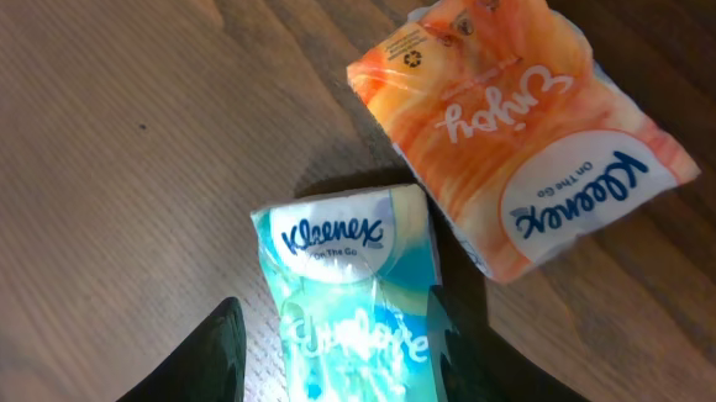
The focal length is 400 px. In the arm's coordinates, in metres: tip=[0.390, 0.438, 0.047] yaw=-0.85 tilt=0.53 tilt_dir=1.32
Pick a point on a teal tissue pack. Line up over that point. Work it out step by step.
Teal tissue pack: at (358, 300)
Spot straight below the gripper: (346, 303)
Error right in the picture ≈ 0.003 m
Error up in the picture ≈ 0.002 m
Picture right, in the arm's axes = (cos(yaw), sin(yaw)) = (cos(-0.85), sin(-0.85)) = (0.660, -0.751)
Picture up, in the arm's axes = (-sin(yaw), cos(yaw)) = (0.751, 0.660)
Move = error right × picture right + error up × picture up = 0.003 × (0.660, -0.751) + 0.002 × (0.751, 0.660) = (0.003, -0.001) m
Goal = tip + move = (0.390, 0.438) + (0.003, -0.001) = (0.393, 0.437) m
Distance to move = √(0.003² + (-0.001)²) = 0.003 m
Lined up to begin with (within 0.02 m)? 0.003 < 0.02, so yes
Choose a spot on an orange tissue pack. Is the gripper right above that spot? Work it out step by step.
Orange tissue pack: at (520, 121)
Spot straight below the gripper: (346, 303)
Error right in the picture ≈ 0.044 m
Error up in the picture ≈ 0.050 m
Picture right, in the arm's axes = (cos(yaw), sin(yaw)) = (cos(-0.85), sin(-0.85)) = (0.660, -0.751)
Picture up, in the arm's axes = (-sin(yaw), cos(yaw)) = (0.751, 0.660)
Move = error right × picture right + error up × picture up = 0.044 × (0.660, -0.751) + 0.050 × (0.751, 0.660) = (0.067, 0.000) m
Goal = tip + move = (0.390, 0.438) + (0.067, 0.000) = (0.457, 0.438) m
Distance to move = √(0.067² + 0.000²) = 0.067 m
Lined up (within 0.02 m)? 0.067 ≥ 0.02, so no
